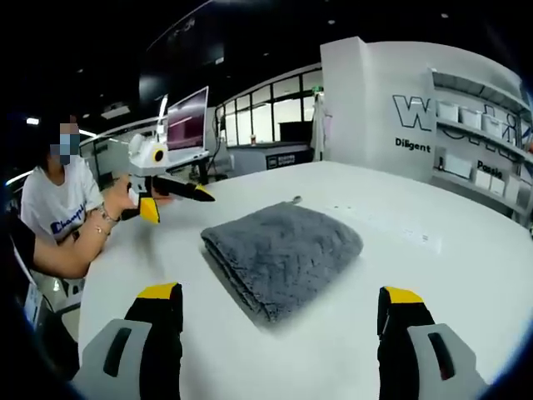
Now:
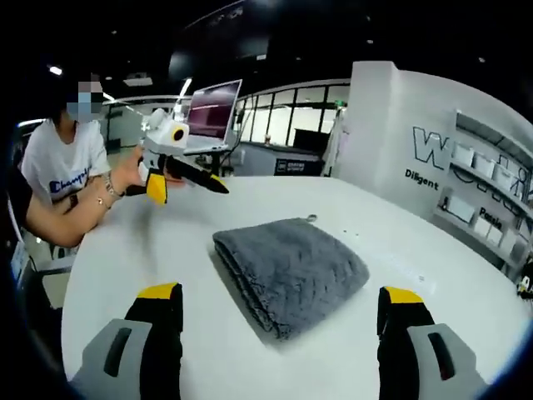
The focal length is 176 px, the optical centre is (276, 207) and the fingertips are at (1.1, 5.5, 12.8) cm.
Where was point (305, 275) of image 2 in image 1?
[288, 252]
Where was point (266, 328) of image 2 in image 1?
[255, 311]
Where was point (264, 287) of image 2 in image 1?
[246, 269]
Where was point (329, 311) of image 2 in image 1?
[321, 285]
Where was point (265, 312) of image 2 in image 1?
[251, 295]
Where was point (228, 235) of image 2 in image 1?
[211, 230]
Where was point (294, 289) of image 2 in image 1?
[278, 267]
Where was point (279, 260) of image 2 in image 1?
[260, 242]
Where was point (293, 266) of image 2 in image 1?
[275, 245]
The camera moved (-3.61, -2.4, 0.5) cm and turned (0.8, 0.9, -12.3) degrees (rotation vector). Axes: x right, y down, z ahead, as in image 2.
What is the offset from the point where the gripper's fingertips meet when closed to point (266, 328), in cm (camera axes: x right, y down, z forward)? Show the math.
Match in image 1: (255, 311)
Lens distortion: too large to triangulate
Depth by eye ≈ 15.1 cm
Right of the camera ≈ -1.1 cm
Down from the camera ≈ 12.5 cm
Offset = (right, down, depth) - fingertips = (-1.1, 12.5, 15.1) - (1.1, 5.5, 12.8) = (-2.2, 7.0, 2.3) cm
Between the fingers? no
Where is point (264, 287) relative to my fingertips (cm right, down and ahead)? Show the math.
Match in image 1: (246, 269)
Lens distortion: small
Corrected for the turn = (246, 269) rotated by (-0.8, -0.9, 12.3) degrees = (230, 264)
Shift in x = 230 - 264 = -34 px
Pixels from centre = 230 - 276 = -46 px
Depth = (focal length * move right - pixels from centre * move ahead) / shift = (176 * (-3.61) - (-46) * 0.5) / (-34) = (-635.36 - (-23)) / (-34) = -612.36 / (-34) = 18.0 cm
Right of the camera ≈ -1.3 cm
Down from the camera ≈ 8.7 cm
Offset = (right, down, depth) - fingertips = (-1.3, 8.7, 18.0) - (1.1, 5.5, 12.8) = (-2.4, 3.2, 5.2) cm
Between the fingers? no
